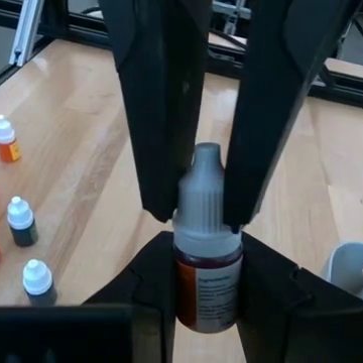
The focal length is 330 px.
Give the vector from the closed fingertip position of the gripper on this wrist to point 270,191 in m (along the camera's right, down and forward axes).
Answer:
(0.088, -0.009, 0.243)

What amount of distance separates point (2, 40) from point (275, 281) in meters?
2.715

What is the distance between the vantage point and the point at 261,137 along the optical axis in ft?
0.200

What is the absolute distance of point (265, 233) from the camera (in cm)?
30.8

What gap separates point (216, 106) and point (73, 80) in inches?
7.88

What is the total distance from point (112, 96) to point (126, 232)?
8.67 inches

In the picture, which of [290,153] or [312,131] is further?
[312,131]

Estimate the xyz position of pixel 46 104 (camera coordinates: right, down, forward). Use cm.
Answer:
(-16.6, -9.5, 39.6)

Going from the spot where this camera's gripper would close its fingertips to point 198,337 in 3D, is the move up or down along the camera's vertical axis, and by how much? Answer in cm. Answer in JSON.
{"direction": "down", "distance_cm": 9.1}

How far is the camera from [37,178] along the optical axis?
30.8 centimetres

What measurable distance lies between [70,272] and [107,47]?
395 mm

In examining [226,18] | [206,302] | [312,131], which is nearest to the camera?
[206,302]

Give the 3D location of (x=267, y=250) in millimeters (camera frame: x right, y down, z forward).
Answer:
(23, 18, 87)

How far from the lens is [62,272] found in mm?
246

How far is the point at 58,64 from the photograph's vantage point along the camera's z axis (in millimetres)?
469

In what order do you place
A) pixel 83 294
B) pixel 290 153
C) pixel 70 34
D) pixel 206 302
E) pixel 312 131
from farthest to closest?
pixel 70 34
pixel 312 131
pixel 290 153
pixel 83 294
pixel 206 302

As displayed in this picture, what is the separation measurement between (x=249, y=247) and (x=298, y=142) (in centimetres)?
37.0

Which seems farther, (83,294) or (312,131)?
(312,131)

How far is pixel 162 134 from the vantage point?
6.6cm

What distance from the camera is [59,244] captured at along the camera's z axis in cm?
26.3

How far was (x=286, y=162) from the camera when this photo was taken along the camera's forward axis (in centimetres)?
39.1

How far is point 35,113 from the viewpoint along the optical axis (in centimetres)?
37.9

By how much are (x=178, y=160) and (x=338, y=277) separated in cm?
19.1

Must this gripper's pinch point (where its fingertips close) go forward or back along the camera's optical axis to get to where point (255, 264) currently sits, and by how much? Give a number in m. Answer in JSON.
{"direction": "back", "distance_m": 0.032}

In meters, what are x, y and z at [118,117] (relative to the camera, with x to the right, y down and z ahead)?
(-0.078, -0.079, 0.400)

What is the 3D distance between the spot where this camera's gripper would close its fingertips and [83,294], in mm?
164

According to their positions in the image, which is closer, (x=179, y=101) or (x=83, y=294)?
(x=179, y=101)
